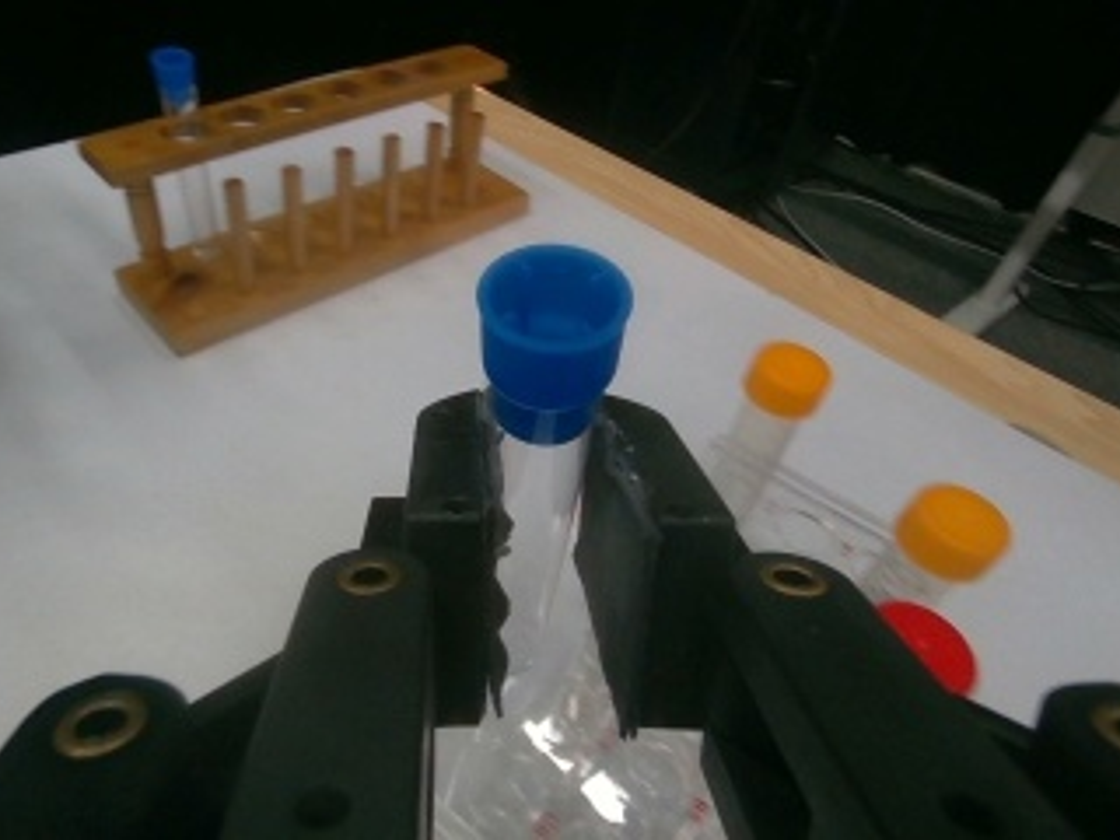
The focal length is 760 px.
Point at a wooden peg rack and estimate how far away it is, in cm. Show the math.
Location: (288, 257)
Edges: (286, 84), (345, 289)
Size in pixels = √((345 - 286)² + (289 - 84)²) = 213 px
Physical size ≈ 10.8 cm
Distance = focal length · physical size / size in pixels = 760 · 10.8 / 213 = 38.5 cm
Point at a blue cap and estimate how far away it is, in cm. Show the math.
Location: (551, 288)
Edges: (484, 344), (621, 344)
Size in pixels = 621 - 484 = 137 px
Physical size ≈ 1.2 cm
Distance = focal length · physical size / size in pixels = 760 · 1.2 / 137 = 6.7 cm
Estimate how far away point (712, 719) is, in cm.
7.8
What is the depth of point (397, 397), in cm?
36.0
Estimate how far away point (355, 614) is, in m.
0.06
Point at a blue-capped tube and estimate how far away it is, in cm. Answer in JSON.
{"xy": [169, 61], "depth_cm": 32.5}
